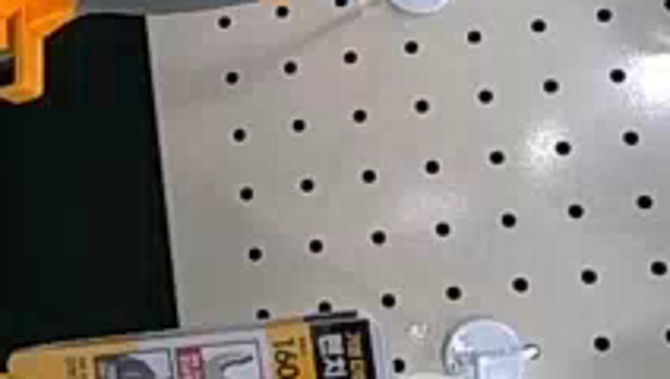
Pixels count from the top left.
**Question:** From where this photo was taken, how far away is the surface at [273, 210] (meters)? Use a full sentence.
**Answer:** Measured from the camera, the surface at [273, 210] is 0.435 m away.

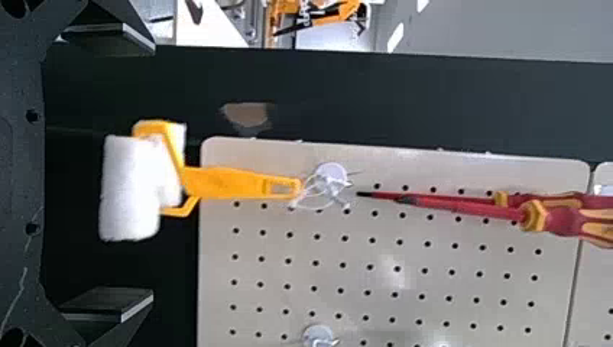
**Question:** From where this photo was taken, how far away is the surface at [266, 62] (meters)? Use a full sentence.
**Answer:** Measured from the camera, the surface at [266, 62] is 0.352 m away.

